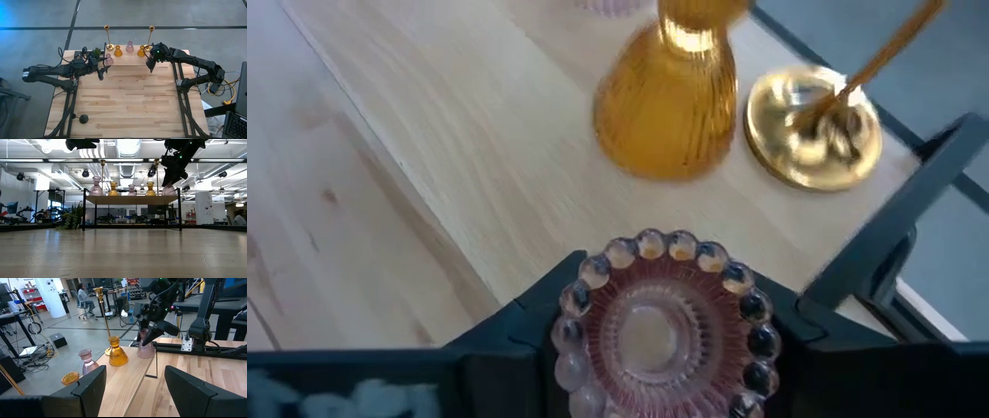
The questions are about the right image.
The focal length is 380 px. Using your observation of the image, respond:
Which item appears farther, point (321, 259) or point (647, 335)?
point (321, 259)

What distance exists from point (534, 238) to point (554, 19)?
0.394ft

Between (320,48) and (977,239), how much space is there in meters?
1.714

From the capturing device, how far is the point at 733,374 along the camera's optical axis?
0.217ft

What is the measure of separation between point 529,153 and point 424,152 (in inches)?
1.86

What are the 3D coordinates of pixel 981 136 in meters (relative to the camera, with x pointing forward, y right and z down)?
(0.152, 0.149, -0.028)

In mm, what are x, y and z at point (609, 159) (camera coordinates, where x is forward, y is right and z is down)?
(173, -3, -21)

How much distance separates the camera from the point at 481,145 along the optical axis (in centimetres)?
17.2

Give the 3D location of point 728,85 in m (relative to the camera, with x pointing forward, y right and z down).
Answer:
(0.146, 0.043, -0.047)

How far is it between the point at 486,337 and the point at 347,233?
0.311m

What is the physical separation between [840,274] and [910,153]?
9.8cm

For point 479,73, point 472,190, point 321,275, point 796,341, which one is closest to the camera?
point 796,341

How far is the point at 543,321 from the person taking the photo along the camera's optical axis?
0.066 metres

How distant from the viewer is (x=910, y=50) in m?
1.504

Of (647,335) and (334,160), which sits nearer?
(647,335)

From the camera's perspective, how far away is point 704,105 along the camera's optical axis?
0.144 m

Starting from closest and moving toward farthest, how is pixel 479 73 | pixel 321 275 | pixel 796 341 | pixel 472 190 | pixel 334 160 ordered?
pixel 796 341, pixel 472 190, pixel 479 73, pixel 321 275, pixel 334 160

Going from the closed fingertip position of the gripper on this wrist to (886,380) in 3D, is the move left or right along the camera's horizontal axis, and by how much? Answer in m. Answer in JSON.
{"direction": "right", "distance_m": 0.021}

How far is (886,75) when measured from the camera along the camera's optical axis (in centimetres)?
145.5

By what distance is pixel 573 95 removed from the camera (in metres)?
0.184

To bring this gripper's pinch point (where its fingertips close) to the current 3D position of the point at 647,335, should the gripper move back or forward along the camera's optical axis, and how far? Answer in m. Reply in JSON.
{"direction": "back", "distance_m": 0.042}

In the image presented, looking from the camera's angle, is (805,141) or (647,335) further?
(805,141)

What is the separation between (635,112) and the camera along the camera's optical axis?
0.505 feet

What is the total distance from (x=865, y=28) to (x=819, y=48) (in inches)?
9.62

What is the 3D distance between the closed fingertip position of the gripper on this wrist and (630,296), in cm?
4.0

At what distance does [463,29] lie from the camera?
19.4 centimetres

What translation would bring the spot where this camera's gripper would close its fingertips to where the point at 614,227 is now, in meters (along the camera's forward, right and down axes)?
(0.052, -0.011, -0.010)
